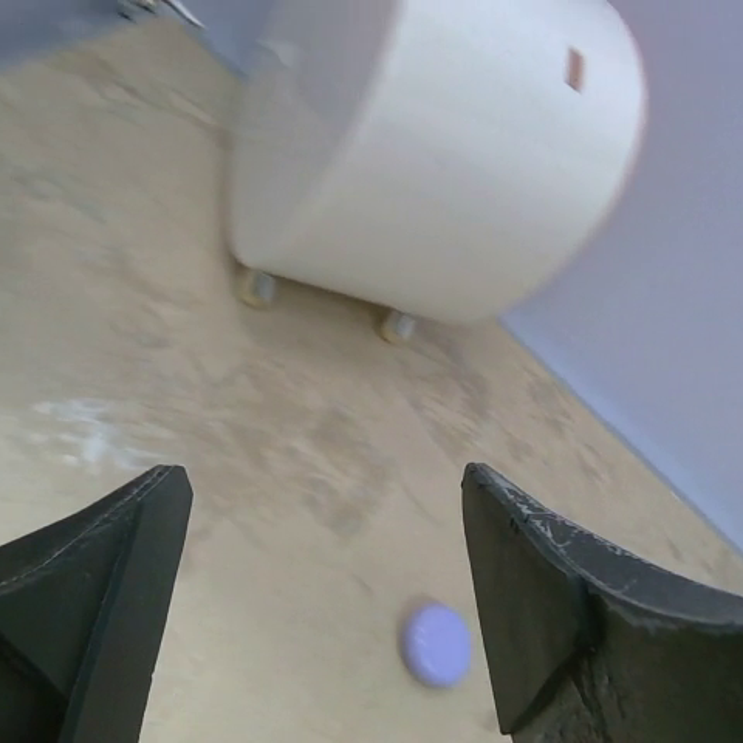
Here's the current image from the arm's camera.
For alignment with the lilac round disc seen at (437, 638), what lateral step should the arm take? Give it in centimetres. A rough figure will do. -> 6 centimetres right
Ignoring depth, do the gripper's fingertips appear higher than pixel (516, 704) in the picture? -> yes
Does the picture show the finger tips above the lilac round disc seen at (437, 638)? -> yes
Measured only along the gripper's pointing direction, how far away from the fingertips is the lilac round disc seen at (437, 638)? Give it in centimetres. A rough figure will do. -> 5 centimetres
